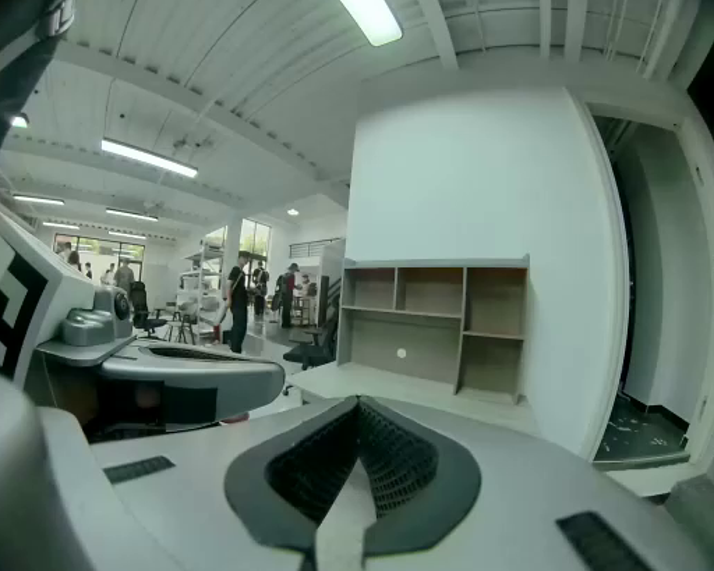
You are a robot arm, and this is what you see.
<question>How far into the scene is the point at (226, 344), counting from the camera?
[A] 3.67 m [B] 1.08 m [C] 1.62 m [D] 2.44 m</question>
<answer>A</answer>
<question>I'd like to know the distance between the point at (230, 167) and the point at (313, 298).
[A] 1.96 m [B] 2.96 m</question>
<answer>B</answer>
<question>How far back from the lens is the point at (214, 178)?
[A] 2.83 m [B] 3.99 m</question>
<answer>A</answer>
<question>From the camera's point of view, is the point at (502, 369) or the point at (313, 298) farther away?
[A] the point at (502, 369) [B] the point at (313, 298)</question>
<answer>B</answer>
